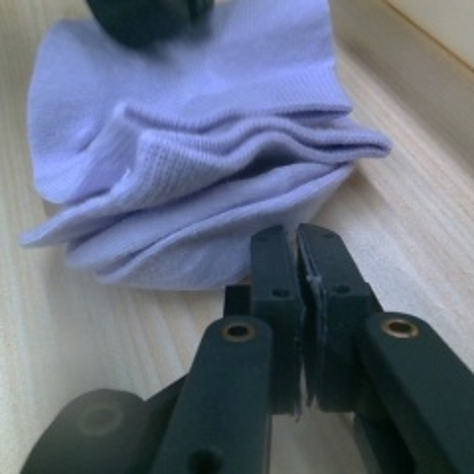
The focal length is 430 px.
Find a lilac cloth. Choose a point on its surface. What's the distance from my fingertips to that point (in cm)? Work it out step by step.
Where the fingertips would meet: pixel (288, 261), depth: about 11.2 cm
Lilac cloth: pixel (198, 143), depth: about 8.8 cm
Forward = object depth - fingertip depth = 8.8 - 11.2 = -2.4 cm
Right of the fingertips: about -2.0 cm
Down from the fingertips: about -2.6 cm
Straight-line distance = sqrt(forward^2 + right^2 + down^2) = sqrt((-2.4)^2 + (-2.0)^2 + (-2.6)^2) = 4.1 cm
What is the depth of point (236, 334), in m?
0.065
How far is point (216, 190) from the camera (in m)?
0.092
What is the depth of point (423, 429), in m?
0.048
